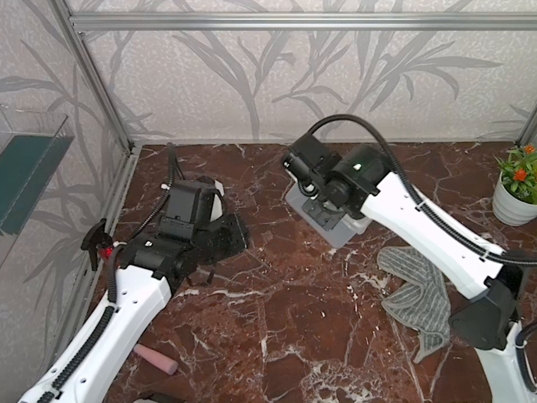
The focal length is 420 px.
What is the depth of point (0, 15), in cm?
77.7
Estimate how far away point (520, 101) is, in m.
1.165
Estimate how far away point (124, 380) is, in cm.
82.1
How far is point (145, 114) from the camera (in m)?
1.188
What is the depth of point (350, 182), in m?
0.536
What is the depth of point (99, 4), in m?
0.943
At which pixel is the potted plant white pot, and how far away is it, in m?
(532, 177), 0.943 m
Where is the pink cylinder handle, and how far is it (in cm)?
(158, 360), 82.7 cm
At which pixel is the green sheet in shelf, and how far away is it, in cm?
(10, 196), 63.8 cm
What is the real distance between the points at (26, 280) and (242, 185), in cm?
52.5
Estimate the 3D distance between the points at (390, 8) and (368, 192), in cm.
60.5
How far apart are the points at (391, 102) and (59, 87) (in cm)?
83.4
